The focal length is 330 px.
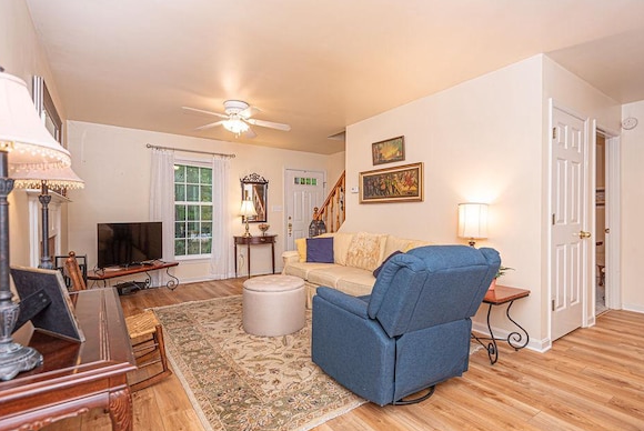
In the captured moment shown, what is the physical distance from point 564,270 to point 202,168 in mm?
5355

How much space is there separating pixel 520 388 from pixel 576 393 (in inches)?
13.3

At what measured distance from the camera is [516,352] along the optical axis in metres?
2.79

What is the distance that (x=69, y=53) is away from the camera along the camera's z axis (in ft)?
9.26

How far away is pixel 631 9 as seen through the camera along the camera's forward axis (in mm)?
2177

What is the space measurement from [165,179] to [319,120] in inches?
105

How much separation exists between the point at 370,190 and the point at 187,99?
8.34ft

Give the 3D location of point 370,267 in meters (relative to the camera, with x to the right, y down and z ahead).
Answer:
(0.59, 0.63, 4.05)

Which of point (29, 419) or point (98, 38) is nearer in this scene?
point (29, 419)

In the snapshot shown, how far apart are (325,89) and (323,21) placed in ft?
4.15

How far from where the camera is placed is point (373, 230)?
4.61 metres

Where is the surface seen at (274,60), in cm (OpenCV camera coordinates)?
(-41, -134, 293)

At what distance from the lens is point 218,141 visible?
19.7 feet

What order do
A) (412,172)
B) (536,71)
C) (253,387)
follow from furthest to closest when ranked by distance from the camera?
(412,172) → (536,71) → (253,387)

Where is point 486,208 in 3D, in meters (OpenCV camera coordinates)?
(1.55, -0.07, 3.12)

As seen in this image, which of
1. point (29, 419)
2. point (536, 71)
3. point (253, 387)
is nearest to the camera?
point (29, 419)

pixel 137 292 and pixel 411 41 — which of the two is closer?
pixel 411 41

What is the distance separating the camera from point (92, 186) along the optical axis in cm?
492

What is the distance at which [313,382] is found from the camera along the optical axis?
2.29 m

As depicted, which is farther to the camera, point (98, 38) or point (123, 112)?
point (123, 112)

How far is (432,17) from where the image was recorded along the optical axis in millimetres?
2276

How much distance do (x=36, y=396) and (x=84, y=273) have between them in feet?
13.0

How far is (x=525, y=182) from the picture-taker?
2.94m
